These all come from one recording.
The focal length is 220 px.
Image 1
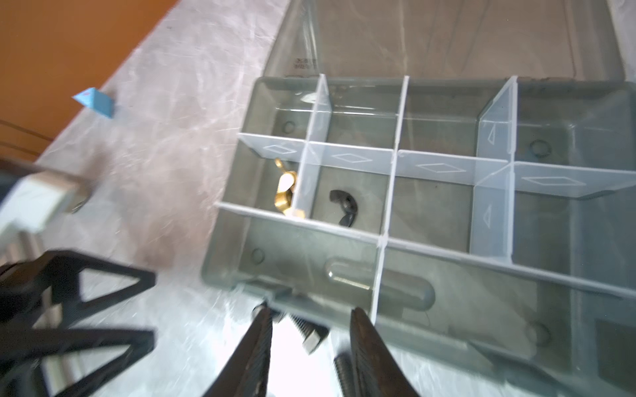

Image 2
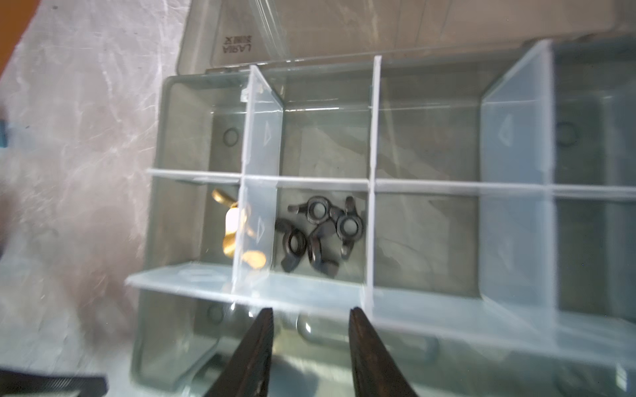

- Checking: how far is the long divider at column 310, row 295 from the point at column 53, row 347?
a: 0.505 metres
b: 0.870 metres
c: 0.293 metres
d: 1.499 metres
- c
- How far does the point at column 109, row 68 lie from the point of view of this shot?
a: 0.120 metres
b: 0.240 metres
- b
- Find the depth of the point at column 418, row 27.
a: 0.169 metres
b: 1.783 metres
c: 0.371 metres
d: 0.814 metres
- a
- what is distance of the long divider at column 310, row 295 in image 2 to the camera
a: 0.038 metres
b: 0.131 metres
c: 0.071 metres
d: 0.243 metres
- b
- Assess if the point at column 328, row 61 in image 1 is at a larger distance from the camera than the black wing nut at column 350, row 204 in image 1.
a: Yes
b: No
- a
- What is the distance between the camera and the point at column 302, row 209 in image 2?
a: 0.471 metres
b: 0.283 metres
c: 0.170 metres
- c
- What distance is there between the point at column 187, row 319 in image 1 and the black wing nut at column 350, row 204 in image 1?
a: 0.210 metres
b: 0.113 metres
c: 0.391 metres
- a
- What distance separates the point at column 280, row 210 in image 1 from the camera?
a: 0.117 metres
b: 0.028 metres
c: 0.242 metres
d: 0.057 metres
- c
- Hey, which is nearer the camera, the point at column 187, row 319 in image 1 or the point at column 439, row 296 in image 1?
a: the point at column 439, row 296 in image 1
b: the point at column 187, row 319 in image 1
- a
